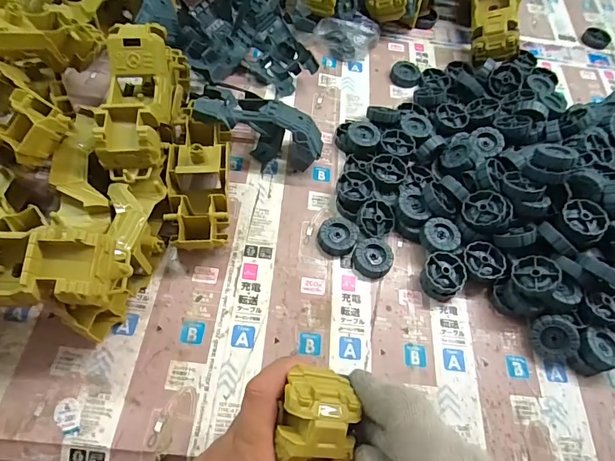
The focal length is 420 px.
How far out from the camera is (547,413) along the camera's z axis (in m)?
0.37

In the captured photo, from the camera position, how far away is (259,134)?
19.11 inches

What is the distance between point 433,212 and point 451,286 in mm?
81

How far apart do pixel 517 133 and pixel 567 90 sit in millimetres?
189

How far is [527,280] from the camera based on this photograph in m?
0.39

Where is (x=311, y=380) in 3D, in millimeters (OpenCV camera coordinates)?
(2, 96, 267)

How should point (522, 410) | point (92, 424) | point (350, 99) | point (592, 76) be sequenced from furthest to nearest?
point (592, 76) → point (350, 99) → point (522, 410) → point (92, 424)

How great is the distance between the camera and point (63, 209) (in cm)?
37.2

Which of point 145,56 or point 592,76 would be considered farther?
point 592,76

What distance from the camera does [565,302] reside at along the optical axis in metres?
0.38

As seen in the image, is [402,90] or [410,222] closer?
[410,222]

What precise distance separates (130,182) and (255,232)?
0.13 metres

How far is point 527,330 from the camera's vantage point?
0.40m

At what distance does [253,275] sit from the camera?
1.309 ft

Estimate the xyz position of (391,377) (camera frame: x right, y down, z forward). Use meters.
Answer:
(0.074, 0.129, 0.369)

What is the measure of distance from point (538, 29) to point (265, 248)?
1.897 ft

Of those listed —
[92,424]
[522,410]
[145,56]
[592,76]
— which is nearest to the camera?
[92,424]

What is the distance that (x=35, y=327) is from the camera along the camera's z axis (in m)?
0.36

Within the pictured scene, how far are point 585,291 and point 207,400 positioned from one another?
35.2cm

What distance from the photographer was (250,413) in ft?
0.83

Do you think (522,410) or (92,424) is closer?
(92,424)

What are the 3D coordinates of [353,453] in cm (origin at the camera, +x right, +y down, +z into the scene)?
(2.9, 14.2, 26.6)

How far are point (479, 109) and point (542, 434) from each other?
356mm
